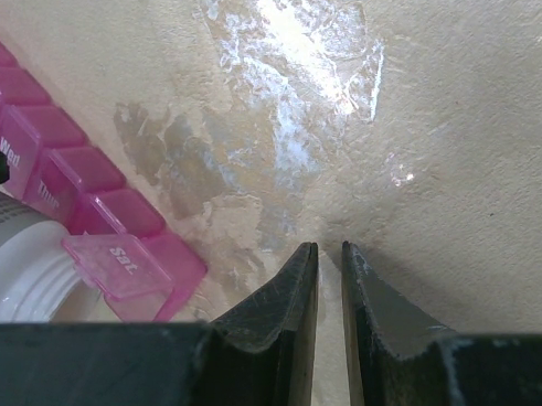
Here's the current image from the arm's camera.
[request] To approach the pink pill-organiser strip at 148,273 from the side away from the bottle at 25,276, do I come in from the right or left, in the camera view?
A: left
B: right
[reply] B
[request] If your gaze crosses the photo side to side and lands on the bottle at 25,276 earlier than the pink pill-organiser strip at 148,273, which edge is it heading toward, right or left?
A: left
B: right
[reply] B
